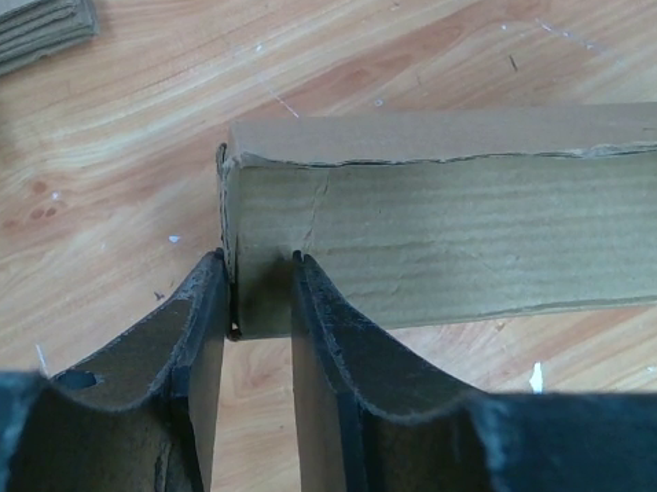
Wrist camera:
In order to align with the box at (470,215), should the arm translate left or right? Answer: right
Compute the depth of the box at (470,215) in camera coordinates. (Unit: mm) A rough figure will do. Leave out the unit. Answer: 145
